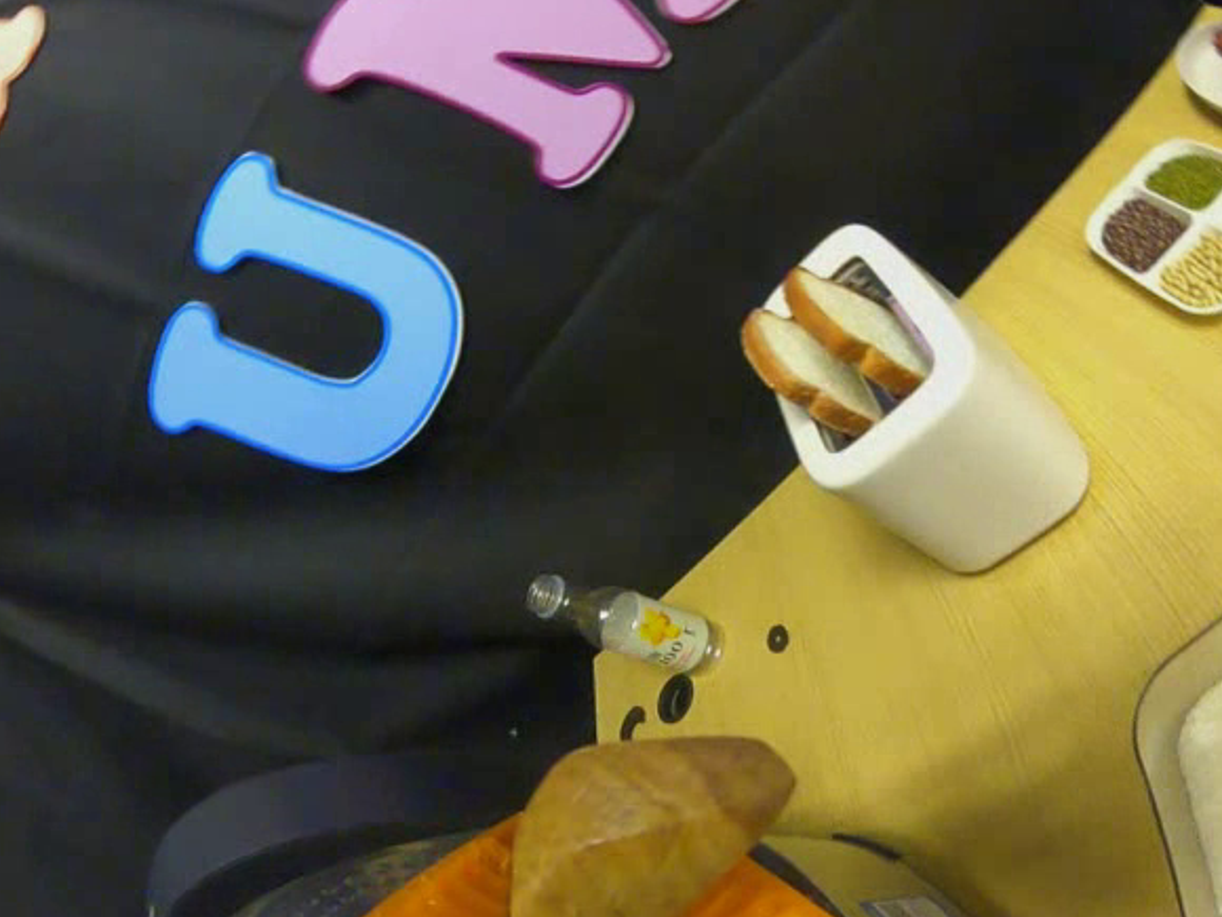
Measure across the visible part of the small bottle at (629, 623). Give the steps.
Real size ≈ 18.6 cm
Edges: (527, 591), (716, 650)
Apparent size = √((716 − 527)² + (650 − 591)²) = 198 px
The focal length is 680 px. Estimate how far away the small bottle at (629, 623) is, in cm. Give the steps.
Depth = focal length × real size ÷ apparent size = 680 × 18.6 ÷ 198 = 63.9 cm
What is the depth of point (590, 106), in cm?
45.8
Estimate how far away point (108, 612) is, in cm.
72.1
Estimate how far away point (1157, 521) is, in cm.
29.1
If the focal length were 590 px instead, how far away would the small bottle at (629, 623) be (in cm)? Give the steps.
Depth = focal length × real size ÷ apparent size = 590 × 18.6 ÷ 198 = 55.4 cm
